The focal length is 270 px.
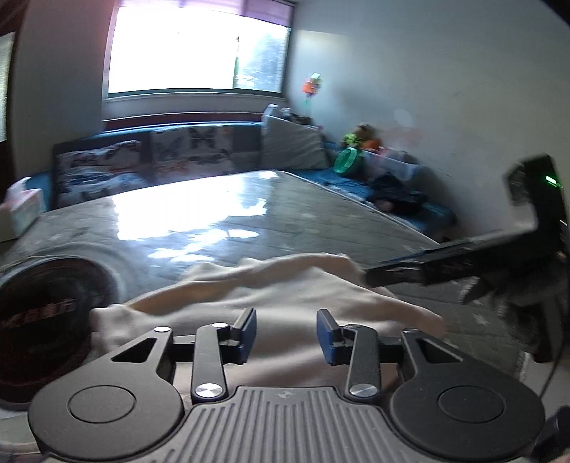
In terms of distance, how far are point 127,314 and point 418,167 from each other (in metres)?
1.974

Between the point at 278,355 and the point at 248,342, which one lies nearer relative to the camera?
the point at 248,342

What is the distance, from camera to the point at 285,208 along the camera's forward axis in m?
0.489

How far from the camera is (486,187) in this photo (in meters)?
1.438

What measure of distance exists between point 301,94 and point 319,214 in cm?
277.9

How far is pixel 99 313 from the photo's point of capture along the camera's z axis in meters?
0.168

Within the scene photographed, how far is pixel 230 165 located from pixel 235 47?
1.665 metres

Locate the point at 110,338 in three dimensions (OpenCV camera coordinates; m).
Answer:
(-0.128, 0.064, 0.154)

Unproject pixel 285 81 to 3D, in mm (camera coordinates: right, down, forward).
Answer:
(-13, -2094, 2802)

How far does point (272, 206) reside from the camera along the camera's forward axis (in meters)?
0.492

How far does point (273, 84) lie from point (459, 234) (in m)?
2.659

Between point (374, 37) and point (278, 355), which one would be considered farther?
point (374, 37)

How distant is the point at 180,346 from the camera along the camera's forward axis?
0.091 meters

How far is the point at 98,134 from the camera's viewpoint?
4.608 ft

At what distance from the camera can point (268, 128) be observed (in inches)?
80.62

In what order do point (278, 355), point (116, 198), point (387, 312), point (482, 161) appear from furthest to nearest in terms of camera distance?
point (482, 161) > point (116, 198) > point (387, 312) > point (278, 355)

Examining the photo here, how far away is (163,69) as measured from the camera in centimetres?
199.9

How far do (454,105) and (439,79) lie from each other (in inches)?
9.58

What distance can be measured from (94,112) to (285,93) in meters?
2.259

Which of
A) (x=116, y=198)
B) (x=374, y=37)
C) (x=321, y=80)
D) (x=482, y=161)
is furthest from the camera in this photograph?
(x=321, y=80)

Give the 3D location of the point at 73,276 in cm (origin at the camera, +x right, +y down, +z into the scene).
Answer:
(-26.5, 3.2, 25.0)

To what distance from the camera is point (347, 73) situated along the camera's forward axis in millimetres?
2109

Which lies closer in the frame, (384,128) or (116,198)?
(116,198)
